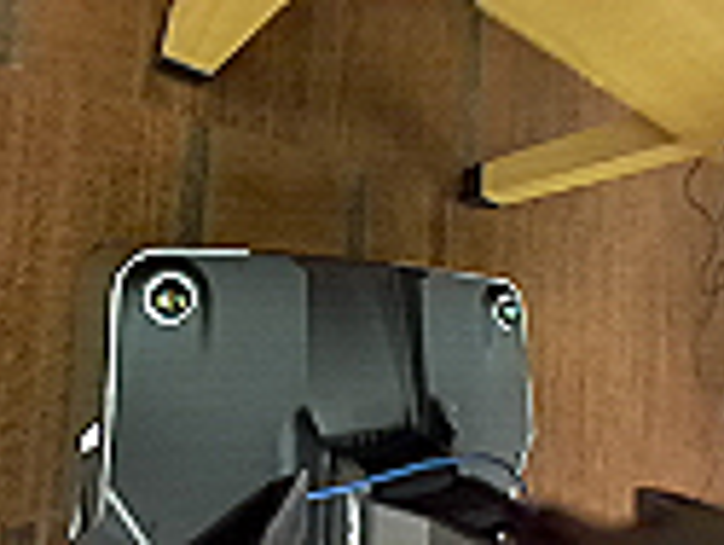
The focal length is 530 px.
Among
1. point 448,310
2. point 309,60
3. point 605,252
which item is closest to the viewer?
point 448,310

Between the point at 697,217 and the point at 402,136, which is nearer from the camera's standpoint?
the point at 402,136

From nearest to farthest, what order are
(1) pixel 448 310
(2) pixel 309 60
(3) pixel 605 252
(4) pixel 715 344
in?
(1) pixel 448 310, (2) pixel 309 60, (3) pixel 605 252, (4) pixel 715 344

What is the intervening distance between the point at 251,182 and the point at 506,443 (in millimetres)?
626

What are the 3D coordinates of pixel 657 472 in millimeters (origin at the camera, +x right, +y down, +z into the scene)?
(954, 647, 1669)

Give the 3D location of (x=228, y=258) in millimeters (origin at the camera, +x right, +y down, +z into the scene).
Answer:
(-156, -17, 621)

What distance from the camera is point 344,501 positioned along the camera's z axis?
581mm

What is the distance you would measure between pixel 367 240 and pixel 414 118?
307 millimetres

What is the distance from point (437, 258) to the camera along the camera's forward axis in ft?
3.905

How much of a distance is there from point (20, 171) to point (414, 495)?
27.59 inches

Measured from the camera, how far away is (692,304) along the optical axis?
72.82 inches

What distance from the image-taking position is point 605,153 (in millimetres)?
890

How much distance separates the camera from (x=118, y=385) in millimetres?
551

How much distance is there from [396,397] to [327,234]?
401 millimetres

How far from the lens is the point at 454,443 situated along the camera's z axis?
0.788m

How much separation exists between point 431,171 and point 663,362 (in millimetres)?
1133

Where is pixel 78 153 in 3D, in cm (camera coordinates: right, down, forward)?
(-42.9, -18.0, 80.6)

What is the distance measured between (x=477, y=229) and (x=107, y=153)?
812 millimetres

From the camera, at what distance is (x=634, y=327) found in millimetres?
1643

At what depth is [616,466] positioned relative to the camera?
1.553m

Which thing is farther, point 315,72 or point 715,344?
point 715,344

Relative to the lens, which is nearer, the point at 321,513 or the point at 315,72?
the point at 321,513

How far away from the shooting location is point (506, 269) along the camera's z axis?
1319 millimetres
